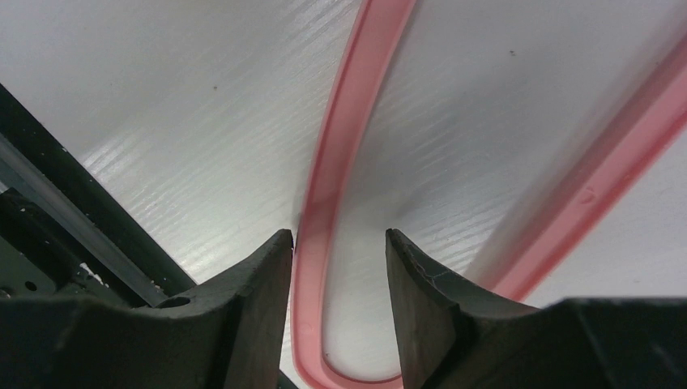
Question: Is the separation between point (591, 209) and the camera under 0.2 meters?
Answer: Yes

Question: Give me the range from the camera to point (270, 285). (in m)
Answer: About 0.103 meters

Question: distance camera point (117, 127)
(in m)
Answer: About 0.146 meters

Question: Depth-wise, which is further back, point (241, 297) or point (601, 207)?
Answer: Point (601, 207)

